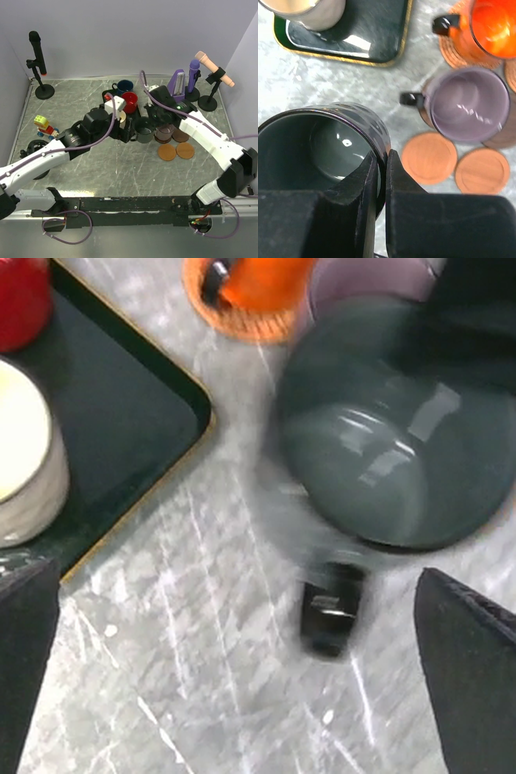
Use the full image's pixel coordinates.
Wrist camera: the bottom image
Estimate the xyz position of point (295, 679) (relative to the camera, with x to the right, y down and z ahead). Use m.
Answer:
(0.024, 0.101, 0.379)

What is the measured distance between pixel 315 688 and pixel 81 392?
0.24 m

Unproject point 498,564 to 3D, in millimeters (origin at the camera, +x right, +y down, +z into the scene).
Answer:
(166, 34, 422)

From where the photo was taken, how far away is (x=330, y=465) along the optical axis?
258mm

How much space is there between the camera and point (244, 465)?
411 mm

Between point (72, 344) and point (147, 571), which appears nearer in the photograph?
point (147, 571)

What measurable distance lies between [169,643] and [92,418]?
0.15m

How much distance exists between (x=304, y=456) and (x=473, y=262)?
0.365 ft

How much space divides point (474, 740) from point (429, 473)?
0.15m

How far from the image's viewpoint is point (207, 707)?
0.37m

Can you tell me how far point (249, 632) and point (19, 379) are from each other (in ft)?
0.65

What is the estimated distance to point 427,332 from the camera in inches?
7.79

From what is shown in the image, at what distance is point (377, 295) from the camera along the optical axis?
0.673 ft

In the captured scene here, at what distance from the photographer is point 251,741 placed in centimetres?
36.5

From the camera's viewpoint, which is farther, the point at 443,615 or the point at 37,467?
the point at 37,467

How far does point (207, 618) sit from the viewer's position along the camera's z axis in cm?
38.0

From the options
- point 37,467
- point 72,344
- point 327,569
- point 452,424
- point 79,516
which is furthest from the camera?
point 72,344

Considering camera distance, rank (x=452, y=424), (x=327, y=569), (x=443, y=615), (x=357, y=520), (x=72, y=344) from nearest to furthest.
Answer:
(x=443, y=615) → (x=327, y=569) → (x=452, y=424) → (x=357, y=520) → (x=72, y=344)

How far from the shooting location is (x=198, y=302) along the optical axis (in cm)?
43.3

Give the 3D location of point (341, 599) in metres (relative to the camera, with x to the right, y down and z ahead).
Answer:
(0.027, 0.027, 0.200)

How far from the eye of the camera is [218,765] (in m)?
0.36

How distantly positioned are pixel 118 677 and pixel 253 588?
9.8cm

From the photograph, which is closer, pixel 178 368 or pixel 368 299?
pixel 368 299
